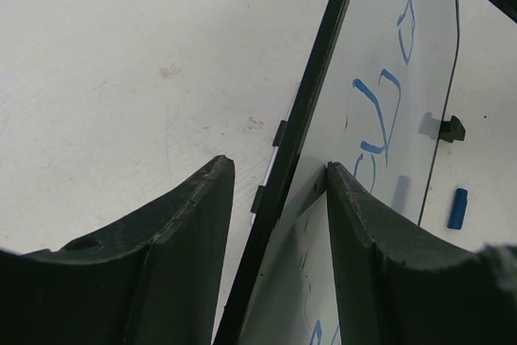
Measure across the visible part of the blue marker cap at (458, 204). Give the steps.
Real size ≈ 4.0 cm
Opposite edges: (453, 228), (462, 189)
Size in the image = √((462 - 453)² + (228 - 189)²) = 40 px
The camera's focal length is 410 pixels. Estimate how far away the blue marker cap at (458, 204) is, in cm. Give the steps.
Distance from the camera = focal length · real size / size in the image = 410 · 4.0 / 40 = 41.0 cm
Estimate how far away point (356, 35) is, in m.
0.16
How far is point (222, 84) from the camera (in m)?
0.41
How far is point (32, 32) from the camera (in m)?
0.40
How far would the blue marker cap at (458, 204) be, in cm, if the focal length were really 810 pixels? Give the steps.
Distance from the camera = focal length · real size / size in the image = 810 · 4.0 / 40 = 81.0 cm
